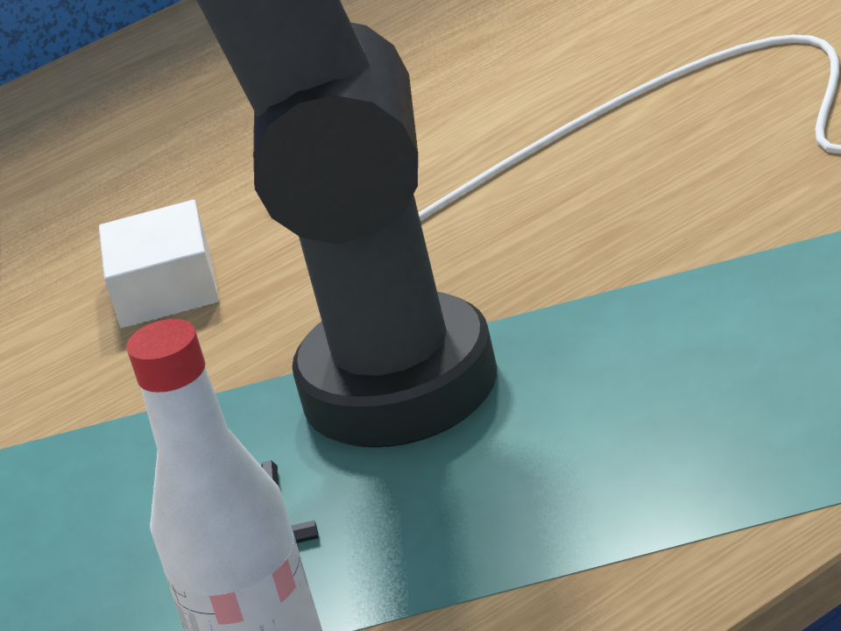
(1) how far behind the bottle near 214,500, depth-wise, is the box near 158,264?
A: 1.4ft
B: 0.9ft
Solution: A
(2) Say how far the box near 158,264 is from the bottle near 214,500.
A: 2.9ft
B: 1.5ft
Solution: B
(3) Estimate depth: pixel 500,376.
A: 8.9ft
B: 4.3ft
C: 2.1ft
Solution: B
(4) Which is the more distant of pixel 149,164 and pixel 469,329?
A: pixel 469,329
B: pixel 149,164
Solution: B
(5) Length of the straight line joining pixel 149,164 and pixel 276,100?
A: 0.4ft
B: 1.5ft
C: 3.1ft
D: 0.7ft
Solution: B
(6) How much is the distance from pixel 469,329 to pixel 141,314?
A: 2.2ft
B: 0.8ft
C: 1.3ft
D: 3.5ft
Solution: B
(7) If I'm looking through this camera, how far away is pixel 141,314?
A: 1.5ft
B: 4.7ft
C: 2.6ft
D: 8.5ft
Solution: B
